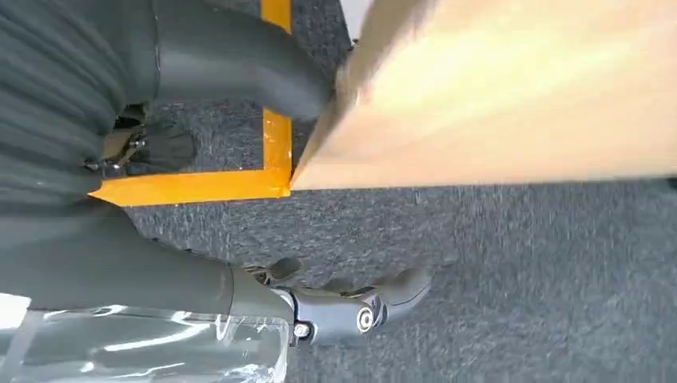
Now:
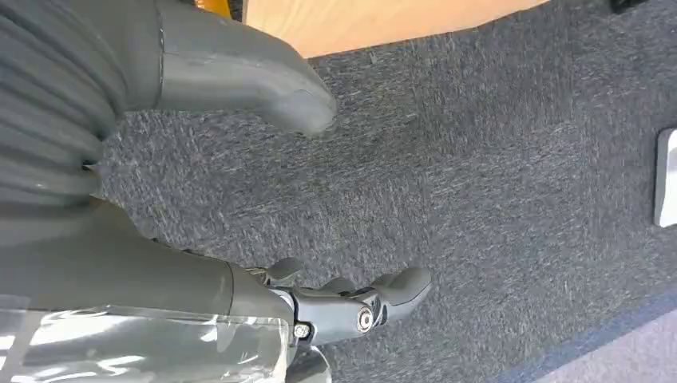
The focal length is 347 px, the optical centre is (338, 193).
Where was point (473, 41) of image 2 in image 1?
[521, 197]
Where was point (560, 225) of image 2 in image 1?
out of view
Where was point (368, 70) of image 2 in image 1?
[411, 208]
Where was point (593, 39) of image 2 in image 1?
[652, 212]
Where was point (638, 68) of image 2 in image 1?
out of view
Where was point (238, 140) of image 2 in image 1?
[270, 253]
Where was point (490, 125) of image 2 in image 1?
[534, 283]
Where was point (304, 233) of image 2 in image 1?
[315, 365]
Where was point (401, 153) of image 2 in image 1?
[434, 297]
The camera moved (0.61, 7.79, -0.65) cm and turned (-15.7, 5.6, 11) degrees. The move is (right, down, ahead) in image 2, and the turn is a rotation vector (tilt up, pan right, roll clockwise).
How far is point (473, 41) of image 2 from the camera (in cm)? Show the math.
Match in image 1: (521, 197)
Lens distortion: small
Without the rotation = (521, 197) rotated by (15.7, -5.6, -11) degrees = (475, 70)
Shift in y = 70 - 41 = 29 px
Pixels from centre = 70 - 193 = -123 px
Depth = (focal length × move down - pixels from centre × move ahead) / shift = (347 × 7.79 - (-123) × (-0.65)) / 29 = (2703.13 - 79.95) / 29 = 2623.18 / 29 = 90.5 cm
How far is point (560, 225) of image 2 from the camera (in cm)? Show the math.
Match in image 1: out of view, so can't triangulate
Estimated depth ≈ 112.1 cm
